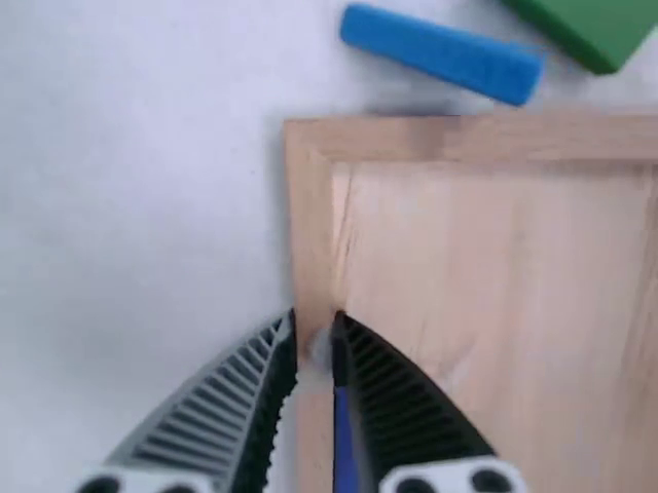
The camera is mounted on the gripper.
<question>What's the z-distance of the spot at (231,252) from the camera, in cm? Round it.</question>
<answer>roughly 12 cm</answer>
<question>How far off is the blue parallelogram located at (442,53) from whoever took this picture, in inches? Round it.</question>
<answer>roughly 3 in</answer>
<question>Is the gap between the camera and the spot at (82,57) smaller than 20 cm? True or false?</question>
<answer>true</answer>
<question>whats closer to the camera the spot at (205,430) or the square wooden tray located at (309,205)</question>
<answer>the spot at (205,430)</answer>
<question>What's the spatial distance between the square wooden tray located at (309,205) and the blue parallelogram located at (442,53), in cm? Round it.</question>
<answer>roughly 4 cm</answer>
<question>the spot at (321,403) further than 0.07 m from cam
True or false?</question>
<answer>true</answer>
